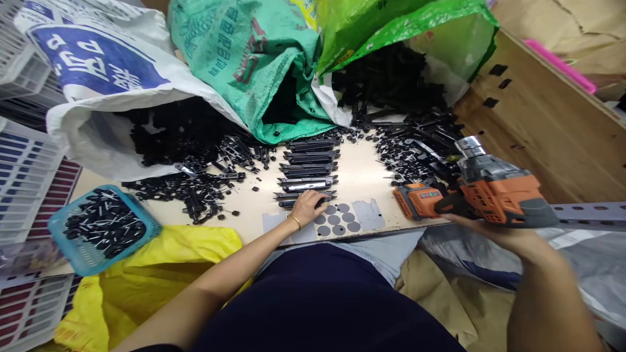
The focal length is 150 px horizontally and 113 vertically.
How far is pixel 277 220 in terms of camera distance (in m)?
0.414

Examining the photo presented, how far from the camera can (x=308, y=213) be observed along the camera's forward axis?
0.345 metres

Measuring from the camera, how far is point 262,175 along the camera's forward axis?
1.516ft

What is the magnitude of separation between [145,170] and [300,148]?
449mm

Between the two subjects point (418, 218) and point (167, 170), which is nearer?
point (418, 218)

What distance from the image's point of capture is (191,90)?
0.343m

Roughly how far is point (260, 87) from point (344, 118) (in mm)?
259

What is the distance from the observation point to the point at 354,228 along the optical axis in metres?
0.398

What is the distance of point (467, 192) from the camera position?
9.15 inches

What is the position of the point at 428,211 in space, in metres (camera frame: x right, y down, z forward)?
(0.248, 0.100, 0.335)

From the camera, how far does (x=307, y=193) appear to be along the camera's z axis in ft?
1.211

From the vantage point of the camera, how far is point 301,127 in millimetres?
490

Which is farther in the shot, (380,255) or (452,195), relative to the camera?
(380,255)

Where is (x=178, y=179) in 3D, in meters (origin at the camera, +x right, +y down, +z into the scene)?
(-0.411, 0.014, 0.463)

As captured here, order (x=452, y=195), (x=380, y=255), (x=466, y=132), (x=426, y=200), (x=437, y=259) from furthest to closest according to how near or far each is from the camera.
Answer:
(x=437, y=259) → (x=466, y=132) → (x=380, y=255) → (x=426, y=200) → (x=452, y=195)

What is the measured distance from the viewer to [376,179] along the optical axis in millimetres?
450

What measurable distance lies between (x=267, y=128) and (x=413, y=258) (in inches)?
41.35

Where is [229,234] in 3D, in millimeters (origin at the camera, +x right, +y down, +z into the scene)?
(-215, 197, 388)

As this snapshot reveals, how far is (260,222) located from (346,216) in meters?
0.235

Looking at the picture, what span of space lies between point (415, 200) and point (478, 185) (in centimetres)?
15.2

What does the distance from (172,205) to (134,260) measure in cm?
19.0

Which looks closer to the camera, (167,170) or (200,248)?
(200,248)

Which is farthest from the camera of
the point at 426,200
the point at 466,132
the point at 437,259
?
the point at 437,259
